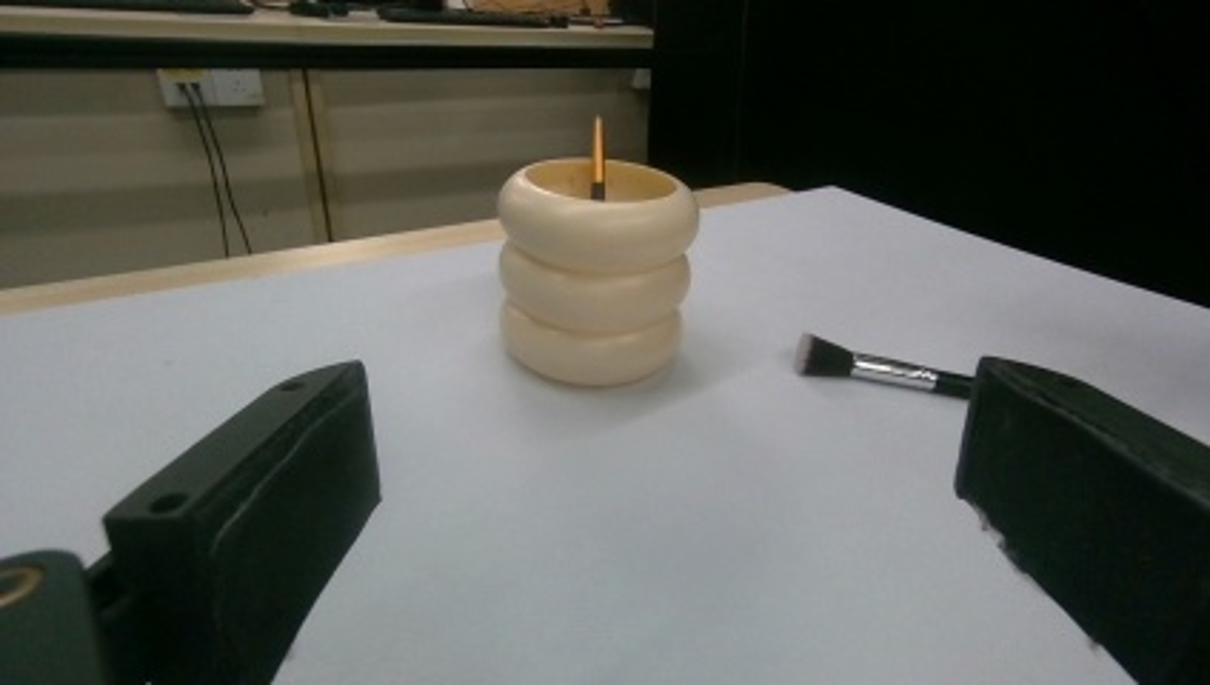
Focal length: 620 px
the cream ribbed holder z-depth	28.5 centimeters
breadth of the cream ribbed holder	9.5 centimeters
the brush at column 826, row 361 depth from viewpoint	34.8 centimeters
